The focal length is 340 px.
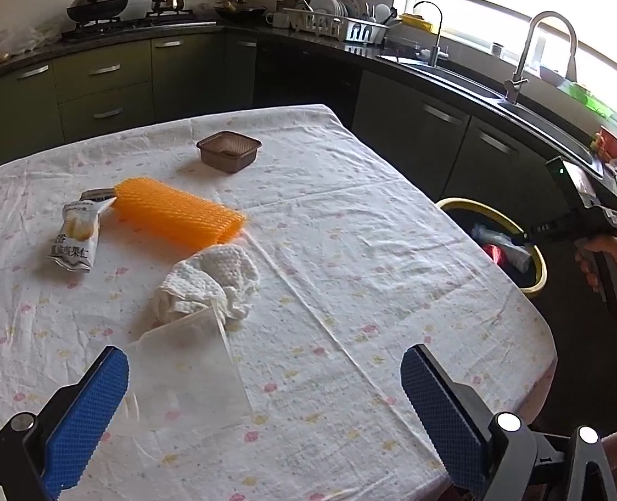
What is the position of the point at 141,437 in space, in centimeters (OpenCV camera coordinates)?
(-10.2, 11.9, 17.1)

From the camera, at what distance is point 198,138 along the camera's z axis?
0.469m

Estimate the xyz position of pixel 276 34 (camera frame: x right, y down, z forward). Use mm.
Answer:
(-99, -890, 1187)

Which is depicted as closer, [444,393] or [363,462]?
[444,393]

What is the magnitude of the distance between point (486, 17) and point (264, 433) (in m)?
1.641

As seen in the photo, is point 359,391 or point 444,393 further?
point 359,391

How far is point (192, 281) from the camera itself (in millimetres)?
246

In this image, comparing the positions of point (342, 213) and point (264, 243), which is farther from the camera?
point (342, 213)

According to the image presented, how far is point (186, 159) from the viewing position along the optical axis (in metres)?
0.426

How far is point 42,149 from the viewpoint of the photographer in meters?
1.115

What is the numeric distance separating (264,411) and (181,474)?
0.070 metres

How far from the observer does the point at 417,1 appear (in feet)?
4.048

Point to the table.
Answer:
(374, 237)

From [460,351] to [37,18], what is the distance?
2.094 metres

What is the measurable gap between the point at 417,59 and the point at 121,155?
1311 mm

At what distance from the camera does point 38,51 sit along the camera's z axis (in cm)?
91.8

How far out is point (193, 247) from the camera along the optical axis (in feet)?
0.970

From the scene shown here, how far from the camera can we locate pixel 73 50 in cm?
97.0
